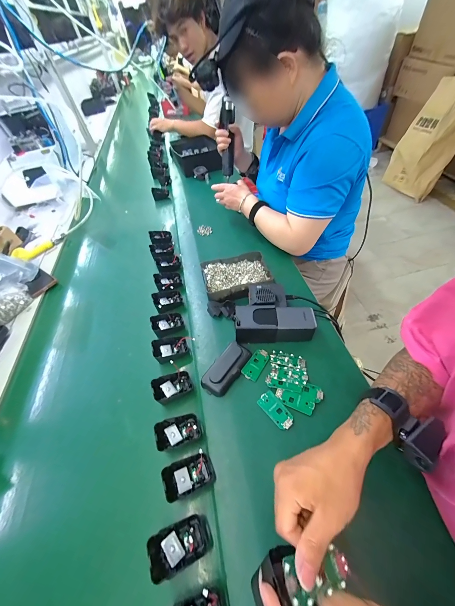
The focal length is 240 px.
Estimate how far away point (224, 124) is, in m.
0.691
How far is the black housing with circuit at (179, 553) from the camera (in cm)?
30.6
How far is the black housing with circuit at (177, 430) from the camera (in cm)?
38.8
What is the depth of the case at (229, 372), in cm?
45.2
